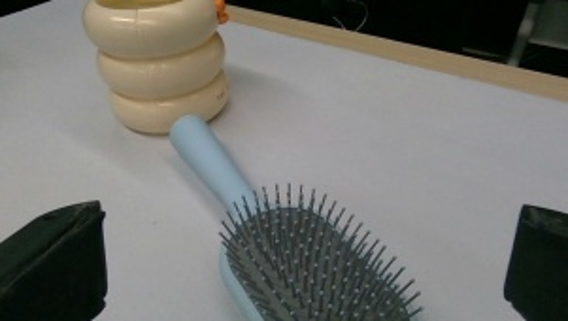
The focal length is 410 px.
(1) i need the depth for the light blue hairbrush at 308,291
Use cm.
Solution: 18.7
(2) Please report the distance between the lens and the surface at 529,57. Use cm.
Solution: 163.6
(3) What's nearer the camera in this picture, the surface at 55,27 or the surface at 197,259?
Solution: surface at 197,259
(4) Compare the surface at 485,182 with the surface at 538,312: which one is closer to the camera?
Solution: surface at 538,312
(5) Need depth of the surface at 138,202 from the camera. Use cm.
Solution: 27.3
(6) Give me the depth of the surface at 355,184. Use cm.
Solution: 28.0
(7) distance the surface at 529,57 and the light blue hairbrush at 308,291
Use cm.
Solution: 177.9
